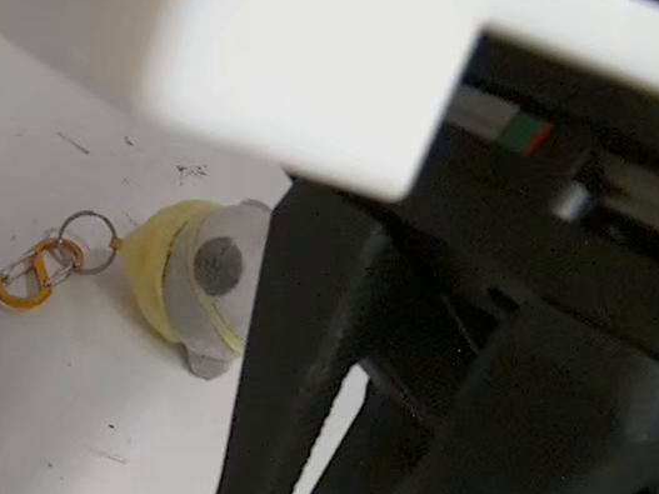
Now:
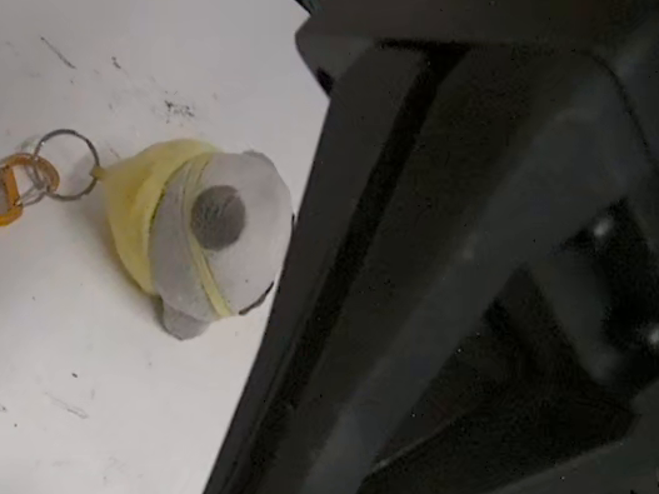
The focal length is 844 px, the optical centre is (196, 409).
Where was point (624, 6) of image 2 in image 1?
moved
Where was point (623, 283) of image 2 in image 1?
moved
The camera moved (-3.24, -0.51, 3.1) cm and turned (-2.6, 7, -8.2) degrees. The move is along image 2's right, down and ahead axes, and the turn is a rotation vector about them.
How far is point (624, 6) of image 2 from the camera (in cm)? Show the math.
Match in image 1: it moved, so can't triangulate
Depth: about 9.0 cm
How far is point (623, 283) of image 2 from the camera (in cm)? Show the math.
Match in image 1: it moved, so can't triangulate
Depth: about 10.6 cm
